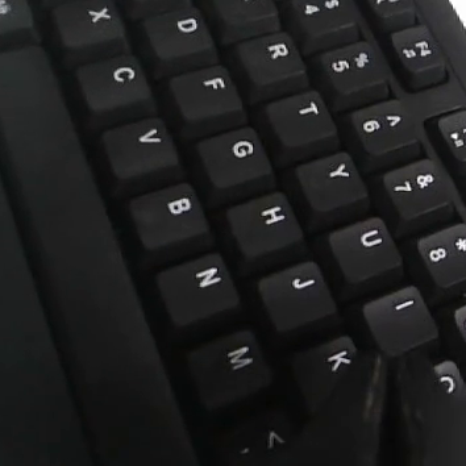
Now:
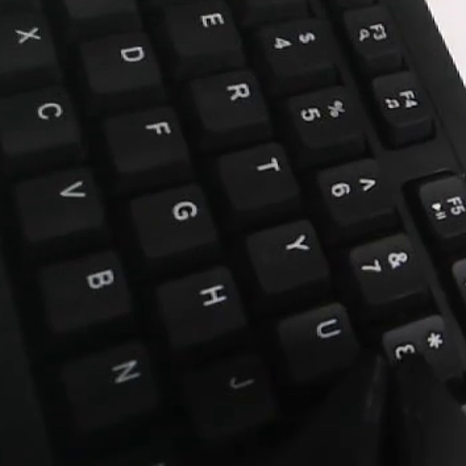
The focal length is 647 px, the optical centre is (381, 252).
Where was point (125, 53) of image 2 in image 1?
[181, 25]
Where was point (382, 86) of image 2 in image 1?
[399, 39]
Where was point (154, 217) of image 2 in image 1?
[218, 156]
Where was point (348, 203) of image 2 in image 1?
[378, 137]
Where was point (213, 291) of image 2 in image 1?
[273, 212]
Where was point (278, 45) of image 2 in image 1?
[308, 11]
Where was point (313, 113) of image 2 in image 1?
[343, 65]
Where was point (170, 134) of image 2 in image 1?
[225, 89]
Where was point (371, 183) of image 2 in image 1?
[397, 119]
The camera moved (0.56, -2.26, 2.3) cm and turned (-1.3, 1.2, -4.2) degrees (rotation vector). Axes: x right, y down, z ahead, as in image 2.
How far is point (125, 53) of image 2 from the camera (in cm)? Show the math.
Match in image 1: (181, 25)
Lens distortion: small
With the camera's turn undone = (181, 25) rotated by (1.3, -1.2, 4.2) degrees = (182, -8)
Parallax in y = -8 − 53 = -61 px
Pixels from centre = -8 − 252 = -260 px
Depth = (focal length × move down − pixels from centre × move ahead) / parallax = (647 × (-2.26) − (-260) × 2.3) / (-61) = (-1462.22 − (-598)) / (-61) = -864.22 / (-61) = 14.2 cm
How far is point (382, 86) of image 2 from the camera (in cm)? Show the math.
Match in image 1: (399, 39)
Lens distortion: small
With the camera's turn undone = (399, 39) rotated by (1.3, -1.2, 4.2) degrees = (402, 24)
Parallax in y = 24 − 86 = -62 px
Pixels from centre = 24 − 252 = -228 px
Depth = (focal length × move down − pixels from centre × move ahead) / parallax = (647 × (-2.26) − (-228) × 2.3) / (-62) = (-1462.22 − (-524.4)) / (-62) = -937.82 / (-62) = 15.1 cm
